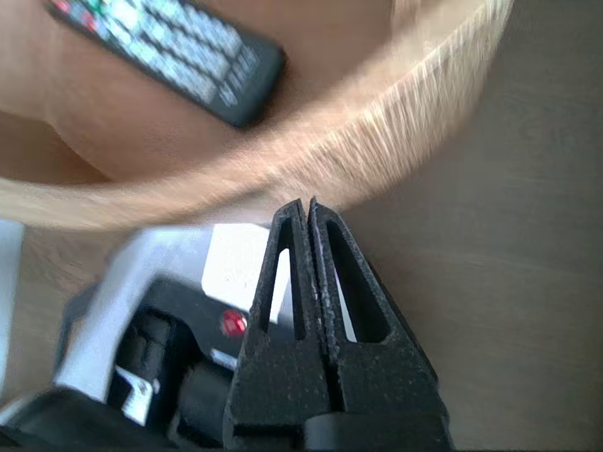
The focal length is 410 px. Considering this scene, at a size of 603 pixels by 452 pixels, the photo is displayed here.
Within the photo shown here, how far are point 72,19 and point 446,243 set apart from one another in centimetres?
58.2

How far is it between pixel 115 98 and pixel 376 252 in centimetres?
52.1

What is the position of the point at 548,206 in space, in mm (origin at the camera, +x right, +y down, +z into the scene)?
(354, -28, 619)

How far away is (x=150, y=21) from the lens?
0.817 ft

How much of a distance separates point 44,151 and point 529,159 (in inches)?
24.75

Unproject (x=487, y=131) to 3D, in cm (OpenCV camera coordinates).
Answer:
(28.1, -14.4, 64.6)

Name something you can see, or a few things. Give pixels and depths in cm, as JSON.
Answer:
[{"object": "remote control", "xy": [174, 56], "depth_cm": 24.6}]

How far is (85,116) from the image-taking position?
27.9cm

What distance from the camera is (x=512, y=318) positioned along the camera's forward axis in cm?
63.5

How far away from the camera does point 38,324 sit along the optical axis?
97.4 centimetres

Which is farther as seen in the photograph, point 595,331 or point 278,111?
point 595,331

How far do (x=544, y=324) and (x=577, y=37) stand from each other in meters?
0.410

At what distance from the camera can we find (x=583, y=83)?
603 mm

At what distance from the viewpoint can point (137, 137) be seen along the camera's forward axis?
0.264m

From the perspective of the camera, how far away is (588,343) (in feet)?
1.961

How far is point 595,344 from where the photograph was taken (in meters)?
0.595

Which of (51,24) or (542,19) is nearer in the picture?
(51,24)
